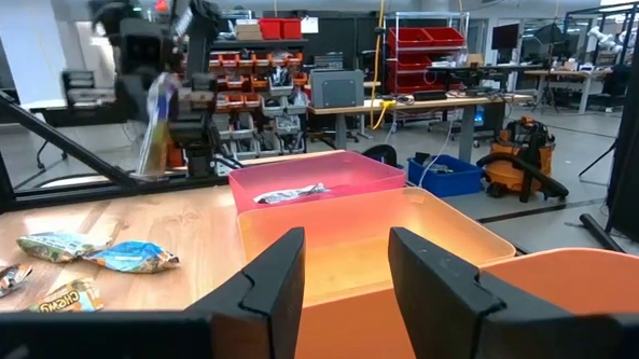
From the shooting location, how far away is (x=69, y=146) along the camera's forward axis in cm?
63.4

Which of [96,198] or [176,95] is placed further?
[96,198]

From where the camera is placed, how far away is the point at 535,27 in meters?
4.865

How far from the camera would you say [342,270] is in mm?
429

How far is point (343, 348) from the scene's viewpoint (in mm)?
198

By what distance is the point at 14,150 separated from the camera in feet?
11.842

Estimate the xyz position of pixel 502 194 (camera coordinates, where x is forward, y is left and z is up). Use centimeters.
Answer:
(273.7, -142.7, -11.8)

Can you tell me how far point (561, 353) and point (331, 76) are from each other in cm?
237.8

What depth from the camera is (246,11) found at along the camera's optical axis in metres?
3.923

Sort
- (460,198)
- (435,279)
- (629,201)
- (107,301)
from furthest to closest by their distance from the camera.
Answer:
(460,198) > (629,201) > (107,301) > (435,279)

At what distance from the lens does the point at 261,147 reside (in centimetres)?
241.1

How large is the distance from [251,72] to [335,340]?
2.225 m

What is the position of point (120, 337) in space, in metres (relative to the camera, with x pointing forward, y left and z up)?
(0.035, 0.020, -0.016)

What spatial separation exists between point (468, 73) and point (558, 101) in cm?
276.2

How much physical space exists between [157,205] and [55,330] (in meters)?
0.674

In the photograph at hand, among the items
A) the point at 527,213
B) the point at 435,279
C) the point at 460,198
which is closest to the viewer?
the point at 435,279

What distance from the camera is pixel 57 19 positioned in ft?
12.621

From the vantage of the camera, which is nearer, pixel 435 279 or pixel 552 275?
pixel 435 279

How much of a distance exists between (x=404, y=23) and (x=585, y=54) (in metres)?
2.635

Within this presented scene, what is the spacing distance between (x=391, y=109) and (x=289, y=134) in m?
0.725

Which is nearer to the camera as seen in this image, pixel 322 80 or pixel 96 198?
pixel 96 198

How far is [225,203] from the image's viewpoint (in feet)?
2.128

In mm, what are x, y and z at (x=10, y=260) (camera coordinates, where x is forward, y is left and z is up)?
(470, 426, -111)
